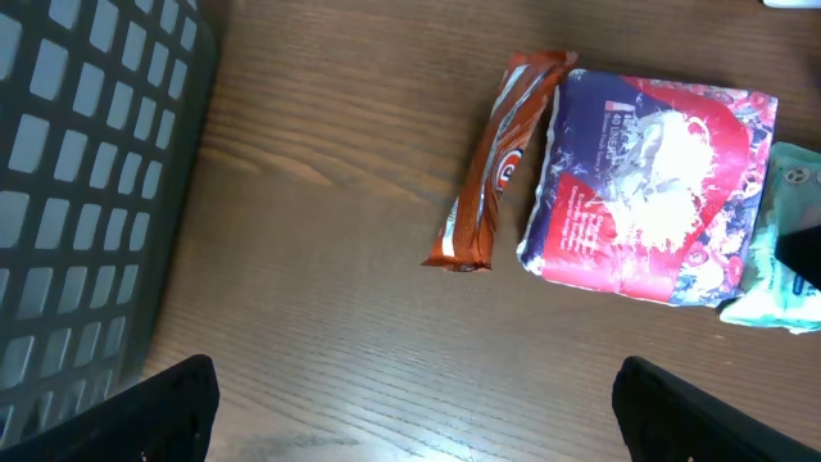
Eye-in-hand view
Looking at the image, how far left or right of the fingertips is the orange-wrapped bar at <498, 162>?
a. 6 cm right
b. 6 cm left

a

how far do the fingers have to go forward to get to the orange-wrapped bar at <498, 162>
a. 10 cm
b. 31 cm
c. 15 cm
d. 21 cm

d

